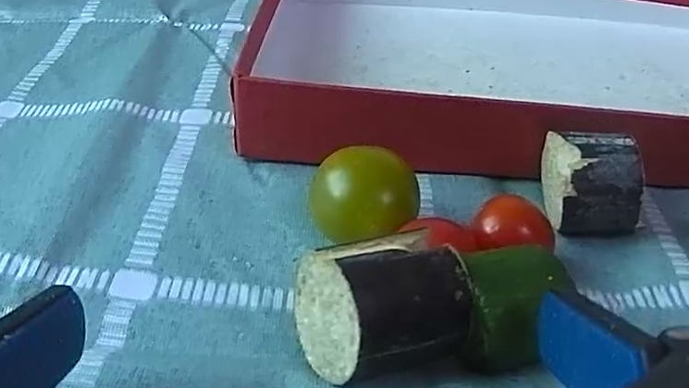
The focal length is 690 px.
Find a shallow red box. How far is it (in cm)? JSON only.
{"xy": [442, 57], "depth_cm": 34.3}
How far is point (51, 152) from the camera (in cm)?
26.0
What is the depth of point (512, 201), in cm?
20.5
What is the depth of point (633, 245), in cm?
21.9
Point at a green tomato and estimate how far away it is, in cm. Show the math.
Pixel: (365, 192)
Edges: (308, 203), (415, 181)
Size in the image = √((415 − 308)² + (203 − 181)²) = 109 px
Physical size ≈ 3.4 cm
Distance = focal length × physical size / size in the image = 690 × 3.4 / 109 = 21.5 cm
